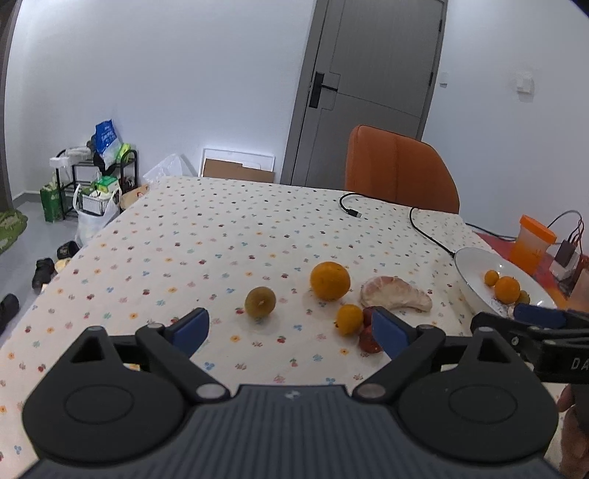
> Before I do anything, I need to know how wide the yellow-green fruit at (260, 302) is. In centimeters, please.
2.9 centimeters.
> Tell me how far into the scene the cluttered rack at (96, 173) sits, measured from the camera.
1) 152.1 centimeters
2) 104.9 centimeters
1
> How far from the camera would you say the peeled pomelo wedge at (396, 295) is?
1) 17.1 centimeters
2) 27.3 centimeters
2
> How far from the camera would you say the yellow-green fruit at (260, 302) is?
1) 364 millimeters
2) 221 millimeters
2
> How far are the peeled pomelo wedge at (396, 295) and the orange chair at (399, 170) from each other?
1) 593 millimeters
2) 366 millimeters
1
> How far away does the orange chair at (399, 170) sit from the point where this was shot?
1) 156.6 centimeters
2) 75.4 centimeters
2
